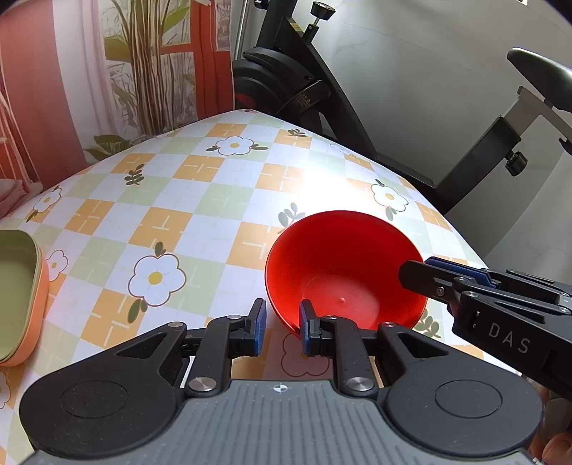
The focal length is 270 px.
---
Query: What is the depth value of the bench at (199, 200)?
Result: about 0.307 meters
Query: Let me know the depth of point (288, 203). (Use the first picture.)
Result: about 0.315 meters
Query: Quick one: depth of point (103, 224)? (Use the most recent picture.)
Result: about 0.271 meters
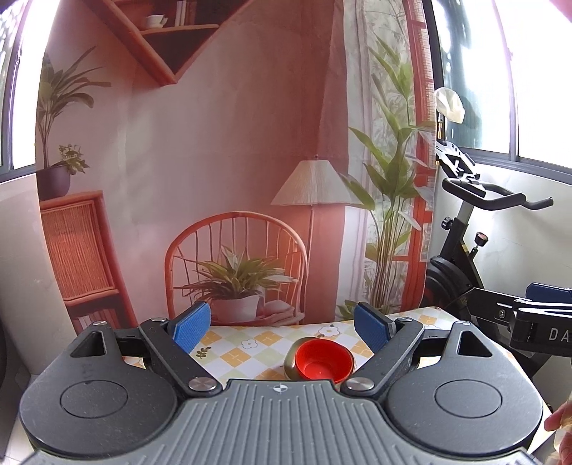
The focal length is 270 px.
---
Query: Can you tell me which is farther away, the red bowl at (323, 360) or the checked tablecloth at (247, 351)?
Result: the checked tablecloth
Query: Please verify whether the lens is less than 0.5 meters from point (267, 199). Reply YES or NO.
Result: NO
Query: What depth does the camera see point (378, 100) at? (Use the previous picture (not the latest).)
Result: about 0.771 meters
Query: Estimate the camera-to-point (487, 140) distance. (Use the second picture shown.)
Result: about 1.078 meters
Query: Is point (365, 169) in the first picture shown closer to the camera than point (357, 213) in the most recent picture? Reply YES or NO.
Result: YES
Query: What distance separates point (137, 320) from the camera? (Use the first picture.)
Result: about 0.207 meters
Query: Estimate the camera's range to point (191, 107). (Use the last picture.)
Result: about 0.571 meters
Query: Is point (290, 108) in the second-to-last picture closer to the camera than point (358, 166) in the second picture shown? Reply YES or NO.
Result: YES
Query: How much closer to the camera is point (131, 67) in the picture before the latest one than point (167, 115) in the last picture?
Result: 0.167 meters
